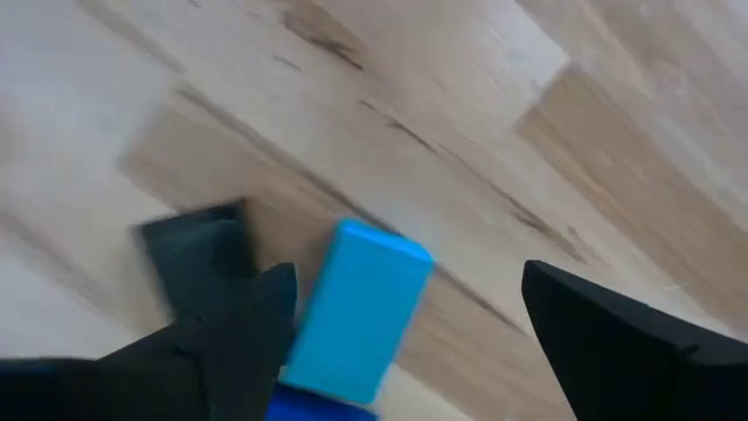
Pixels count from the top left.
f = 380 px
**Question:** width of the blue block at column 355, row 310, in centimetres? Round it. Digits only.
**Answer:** 4

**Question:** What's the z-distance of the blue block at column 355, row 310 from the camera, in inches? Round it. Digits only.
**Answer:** 5

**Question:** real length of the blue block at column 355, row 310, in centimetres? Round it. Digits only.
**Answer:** 6

